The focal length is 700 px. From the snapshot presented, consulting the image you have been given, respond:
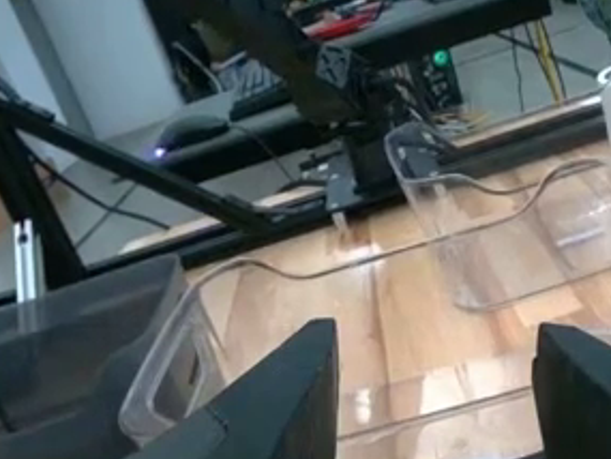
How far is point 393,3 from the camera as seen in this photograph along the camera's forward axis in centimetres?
116.2

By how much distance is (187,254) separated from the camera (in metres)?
0.747

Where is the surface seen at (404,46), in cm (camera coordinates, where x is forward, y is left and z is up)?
(100.5, -14.7, 26.8)

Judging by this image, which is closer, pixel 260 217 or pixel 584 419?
pixel 584 419

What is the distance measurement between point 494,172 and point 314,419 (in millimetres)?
652

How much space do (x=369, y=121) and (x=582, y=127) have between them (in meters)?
0.221

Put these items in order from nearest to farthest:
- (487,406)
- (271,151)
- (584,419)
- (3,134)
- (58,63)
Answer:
(584,419)
(487,406)
(3,134)
(271,151)
(58,63)

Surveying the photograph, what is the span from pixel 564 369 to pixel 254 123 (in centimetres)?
95.0

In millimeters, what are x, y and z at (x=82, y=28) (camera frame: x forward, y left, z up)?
(4225, 1293, 1180)

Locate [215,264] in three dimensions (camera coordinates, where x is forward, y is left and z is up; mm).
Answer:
(745, 92, -37)

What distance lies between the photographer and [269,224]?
2.405ft

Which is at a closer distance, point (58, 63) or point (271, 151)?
point (271, 151)

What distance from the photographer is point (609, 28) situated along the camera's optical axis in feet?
1.997

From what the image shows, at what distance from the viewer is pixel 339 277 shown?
2.002 ft

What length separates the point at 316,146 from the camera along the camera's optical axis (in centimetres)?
99.1

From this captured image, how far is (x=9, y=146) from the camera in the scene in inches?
28.45

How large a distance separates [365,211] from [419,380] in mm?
328

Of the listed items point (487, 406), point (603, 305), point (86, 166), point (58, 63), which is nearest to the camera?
point (487, 406)

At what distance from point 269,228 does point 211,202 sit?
0.066m

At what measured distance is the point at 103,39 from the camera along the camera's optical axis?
13.887 ft

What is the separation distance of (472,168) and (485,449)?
40.1 cm

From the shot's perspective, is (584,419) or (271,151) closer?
(584,419)

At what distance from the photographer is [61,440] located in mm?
357
